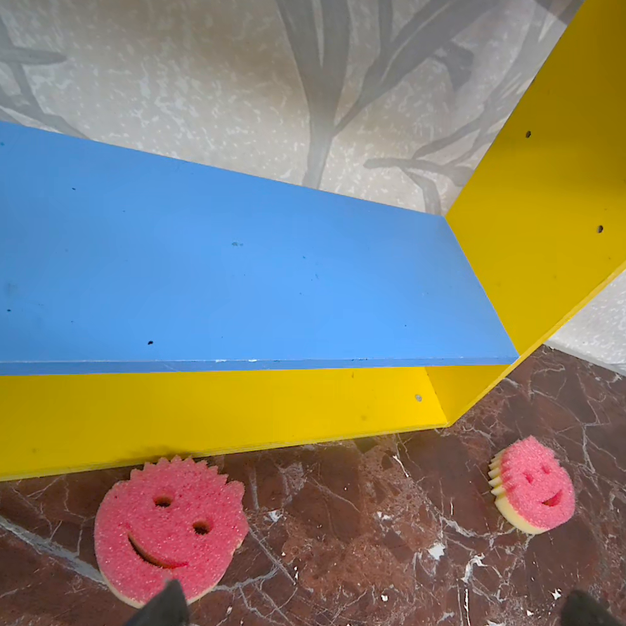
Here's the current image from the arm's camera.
Find the left/right offset of the pink smiley sponge at (168, 529) relative to the tips of the gripper. Give it in cm. -> 14.5 cm to the left.
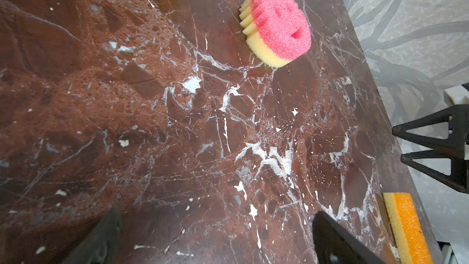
Find the left/right offset of the orange-faced sponge at (408, 237) relative to the tips of the gripper. Give it in cm. -> 31.8 cm to the right.
